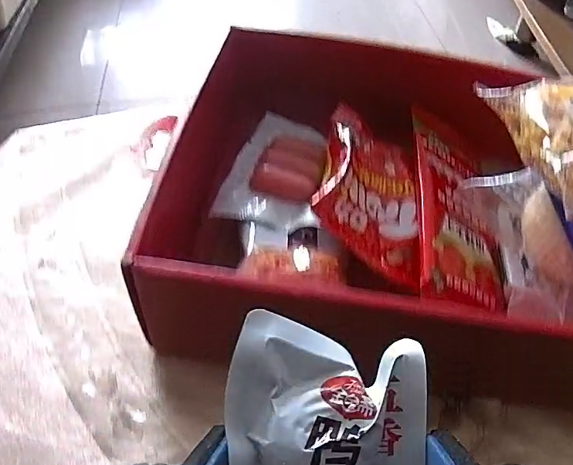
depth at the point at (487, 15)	106.5 centimetres.
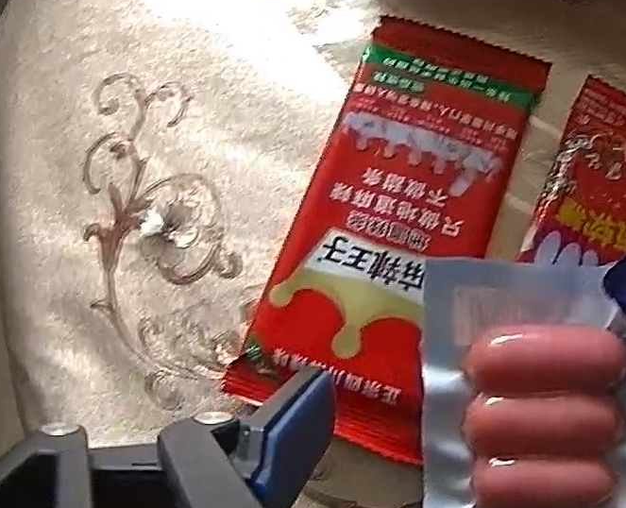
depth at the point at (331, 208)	20.1 centimetres.
